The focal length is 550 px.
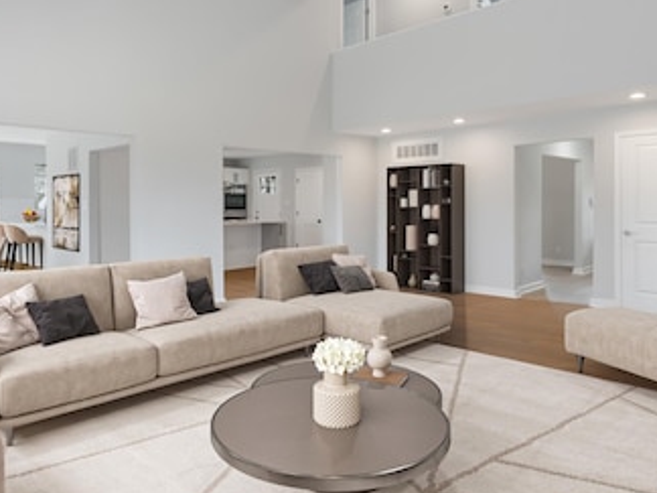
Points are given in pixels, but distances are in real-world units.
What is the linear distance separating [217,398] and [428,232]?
5313mm

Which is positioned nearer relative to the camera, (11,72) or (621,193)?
(11,72)

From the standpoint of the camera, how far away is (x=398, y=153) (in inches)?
340

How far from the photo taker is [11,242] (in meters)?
9.14

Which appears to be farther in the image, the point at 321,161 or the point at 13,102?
the point at 321,161

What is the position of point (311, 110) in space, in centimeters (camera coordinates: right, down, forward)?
(-26, -196, 774)

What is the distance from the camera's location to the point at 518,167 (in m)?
7.48

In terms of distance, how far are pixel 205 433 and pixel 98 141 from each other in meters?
5.28

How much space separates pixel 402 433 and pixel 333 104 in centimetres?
637

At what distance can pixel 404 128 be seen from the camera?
7942 mm

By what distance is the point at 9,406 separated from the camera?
289cm

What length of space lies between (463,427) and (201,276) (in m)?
2.26

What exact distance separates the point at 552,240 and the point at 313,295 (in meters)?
6.84

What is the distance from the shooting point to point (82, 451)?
9.57 feet

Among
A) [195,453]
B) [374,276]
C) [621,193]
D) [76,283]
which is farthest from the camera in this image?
[621,193]

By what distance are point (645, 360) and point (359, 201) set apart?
5.28m

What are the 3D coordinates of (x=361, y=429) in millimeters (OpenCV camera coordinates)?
(137, 765, 2411)

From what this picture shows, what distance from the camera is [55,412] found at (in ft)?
10.1

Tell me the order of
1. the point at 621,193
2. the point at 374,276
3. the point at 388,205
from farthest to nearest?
the point at 388,205 > the point at 621,193 > the point at 374,276

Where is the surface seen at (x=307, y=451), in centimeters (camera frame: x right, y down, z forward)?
(-9, 78, 220)

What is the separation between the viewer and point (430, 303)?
15.9 ft

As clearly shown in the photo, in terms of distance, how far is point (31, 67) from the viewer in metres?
4.94
